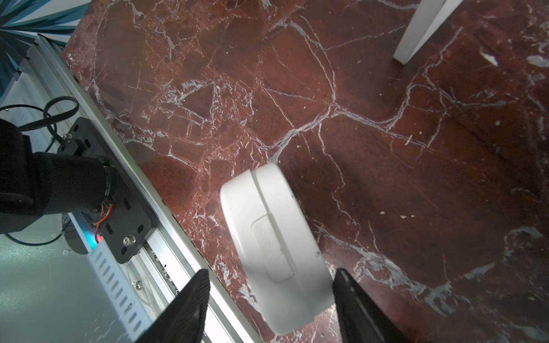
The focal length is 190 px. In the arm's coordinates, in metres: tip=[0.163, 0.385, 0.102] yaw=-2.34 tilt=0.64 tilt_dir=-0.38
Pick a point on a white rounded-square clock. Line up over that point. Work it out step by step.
White rounded-square clock: pixel (273, 226)
Going straight down, the gripper lands at: (271, 278)
Offset right in the picture ≈ 0.001 m
Offset up in the picture ≈ 0.023 m
Picture right, in the arm's axes = (cos(yaw), sin(yaw)) = (cos(-2.34), sin(-2.34)) = (-0.696, -0.718)
Picture up, in the arm's axes = (-sin(yaw), cos(yaw)) = (0.718, -0.696)
Move = offset right × picture right + offset up × picture up = 0.001 × (-0.696, -0.718) + 0.023 × (0.718, -0.696) = (0.016, -0.017) m
Target = tip + move = (0.163, 0.385) + (0.016, -0.017) = (0.179, 0.368) m
Distance to move = √(0.016² + (-0.017)²) = 0.023 m
Lined up before moving (within 0.02 m)? 0.023 ≥ 0.02, so no
